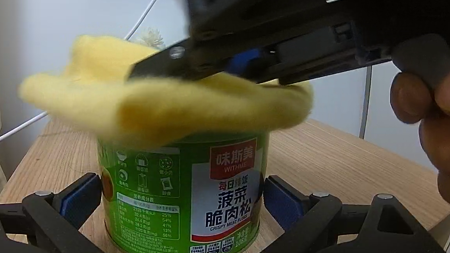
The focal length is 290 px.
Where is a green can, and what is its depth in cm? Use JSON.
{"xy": [187, 198], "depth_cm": 10.9}
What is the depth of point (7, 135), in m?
0.283
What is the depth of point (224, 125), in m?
0.105
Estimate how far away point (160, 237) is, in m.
0.114
